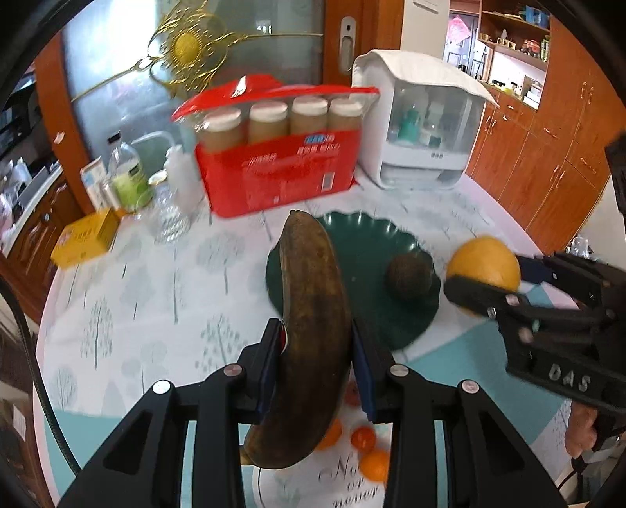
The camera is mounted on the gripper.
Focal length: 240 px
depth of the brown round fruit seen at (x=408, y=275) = 0.276 m
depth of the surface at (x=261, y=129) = 0.303 m
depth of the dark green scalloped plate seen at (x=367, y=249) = 0.364 m
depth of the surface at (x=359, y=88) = 0.314 m
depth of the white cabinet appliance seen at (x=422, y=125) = 0.385 m
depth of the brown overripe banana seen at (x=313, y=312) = 0.099 m
